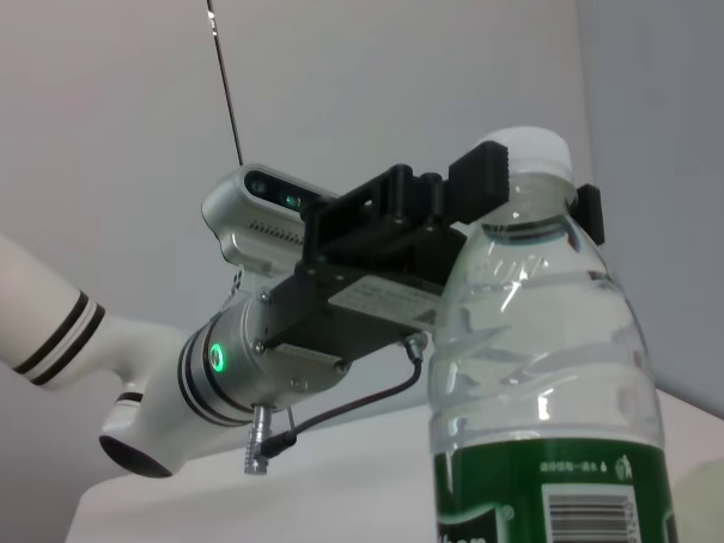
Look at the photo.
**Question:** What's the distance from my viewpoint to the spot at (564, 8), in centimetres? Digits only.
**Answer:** 78.4

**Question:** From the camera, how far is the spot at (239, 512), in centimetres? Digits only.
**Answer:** 64.1

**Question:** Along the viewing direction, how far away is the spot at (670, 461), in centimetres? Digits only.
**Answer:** 61.4

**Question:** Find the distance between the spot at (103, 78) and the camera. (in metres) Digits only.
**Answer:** 0.702

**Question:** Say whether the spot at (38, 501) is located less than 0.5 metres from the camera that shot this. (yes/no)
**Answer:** no

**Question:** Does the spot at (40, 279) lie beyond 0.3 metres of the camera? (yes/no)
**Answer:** yes

